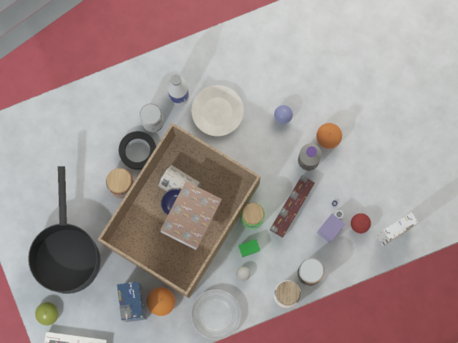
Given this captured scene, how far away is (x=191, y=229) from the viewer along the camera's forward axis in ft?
12.252

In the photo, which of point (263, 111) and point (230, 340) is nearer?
point (263, 111)

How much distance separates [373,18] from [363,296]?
3.767 feet

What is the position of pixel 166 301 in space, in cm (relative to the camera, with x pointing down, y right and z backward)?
(37.7, -18.2, -376.4)

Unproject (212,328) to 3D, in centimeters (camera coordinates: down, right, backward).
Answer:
(46.2, -4.9, -382.1)

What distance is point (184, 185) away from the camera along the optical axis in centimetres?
378.3

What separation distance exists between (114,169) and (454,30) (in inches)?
44.04

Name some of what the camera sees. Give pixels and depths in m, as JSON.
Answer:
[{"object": "bottle", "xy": [309, 156], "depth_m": 3.757}, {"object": "box", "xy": [397, 229], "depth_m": 3.686}]

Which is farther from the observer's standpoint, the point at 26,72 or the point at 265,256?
the point at 26,72

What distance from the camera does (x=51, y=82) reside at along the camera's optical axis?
15.680 ft

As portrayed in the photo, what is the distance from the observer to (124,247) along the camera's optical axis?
12.666 feet

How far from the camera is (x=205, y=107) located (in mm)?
3923

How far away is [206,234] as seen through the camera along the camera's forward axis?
3.866 meters

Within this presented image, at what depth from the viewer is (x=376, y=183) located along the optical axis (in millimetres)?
3890

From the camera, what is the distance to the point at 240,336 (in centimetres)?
463.5

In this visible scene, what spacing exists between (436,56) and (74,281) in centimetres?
128.6

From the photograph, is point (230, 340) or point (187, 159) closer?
point (187, 159)

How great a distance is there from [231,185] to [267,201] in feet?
0.387
